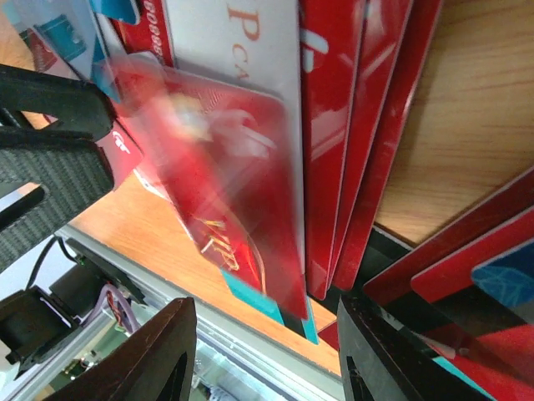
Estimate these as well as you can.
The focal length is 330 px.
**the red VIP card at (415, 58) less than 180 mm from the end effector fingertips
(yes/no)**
Yes

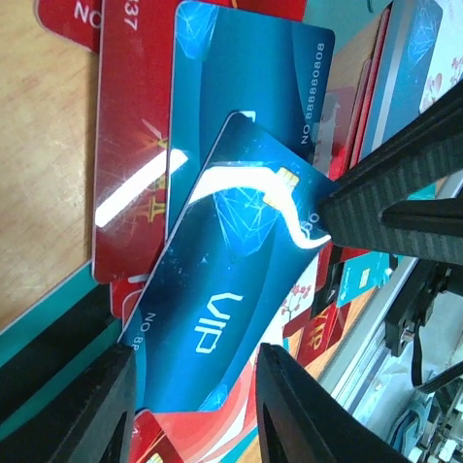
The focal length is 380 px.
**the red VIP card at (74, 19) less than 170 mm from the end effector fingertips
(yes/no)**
Yes

